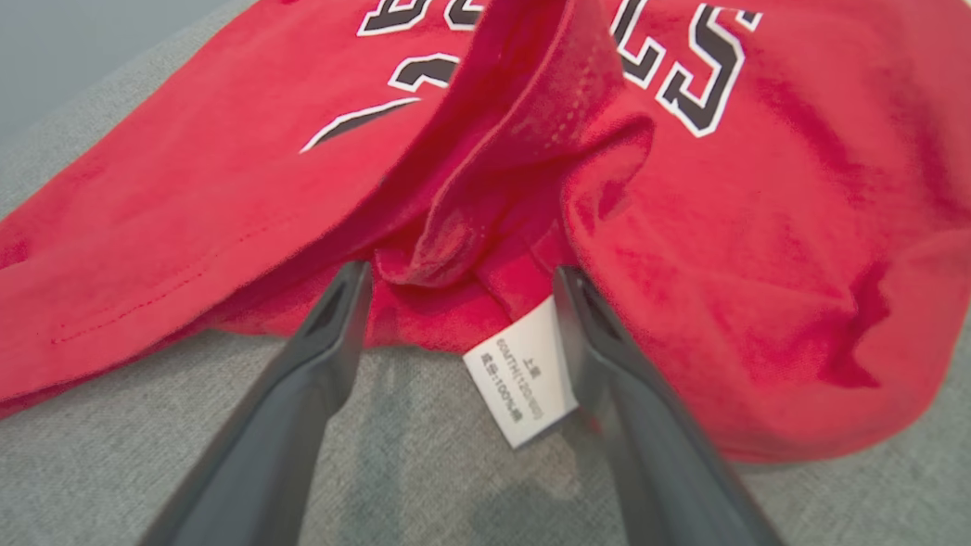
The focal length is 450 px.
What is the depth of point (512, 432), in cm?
10.3
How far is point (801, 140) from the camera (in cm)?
13.8
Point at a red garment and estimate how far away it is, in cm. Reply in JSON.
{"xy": [759, 196], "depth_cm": 13.0}
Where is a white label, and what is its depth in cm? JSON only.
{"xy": [515, 361], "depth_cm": 10.5}
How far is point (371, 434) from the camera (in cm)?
11.5
